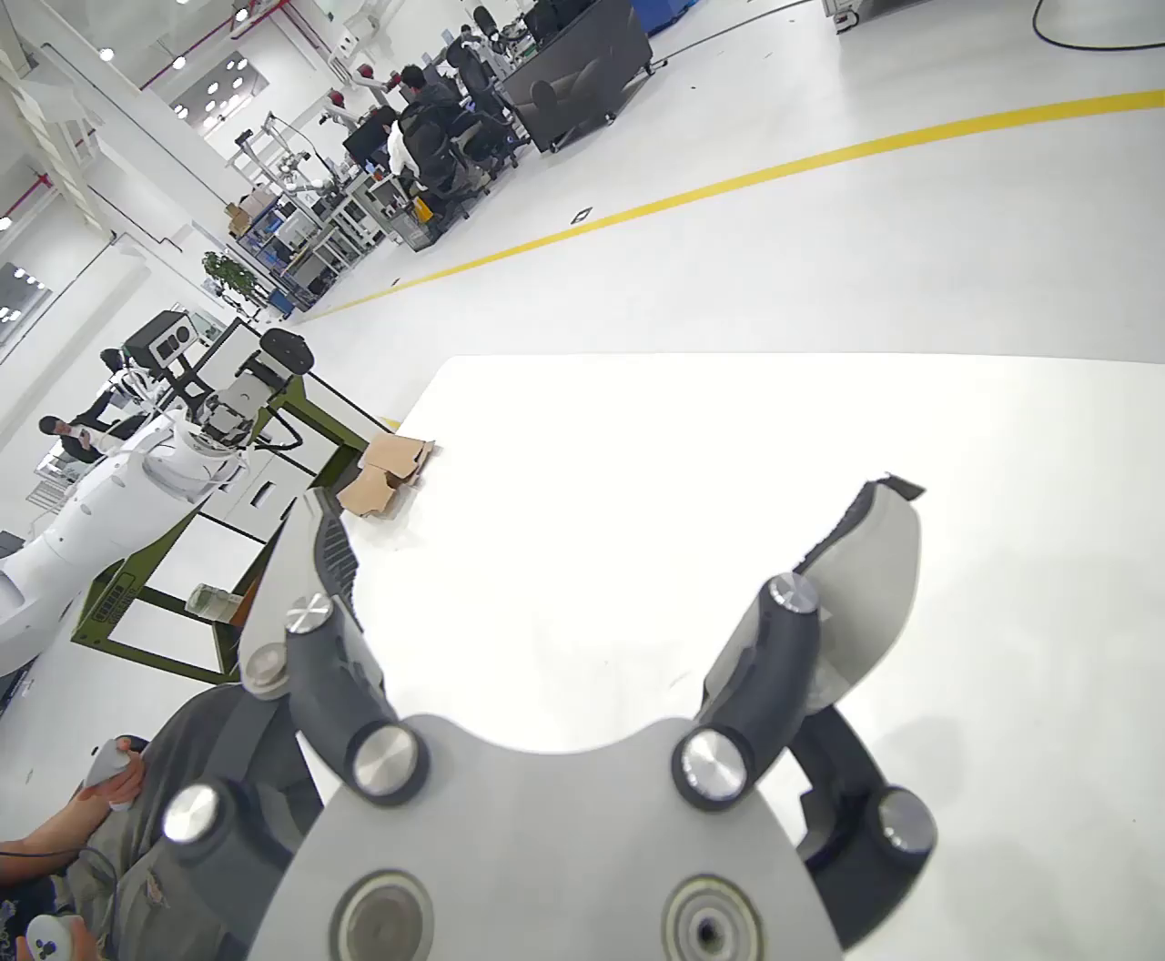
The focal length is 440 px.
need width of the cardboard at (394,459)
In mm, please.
Around 141 mm across.
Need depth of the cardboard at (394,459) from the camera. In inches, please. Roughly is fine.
Depth: 27 in.
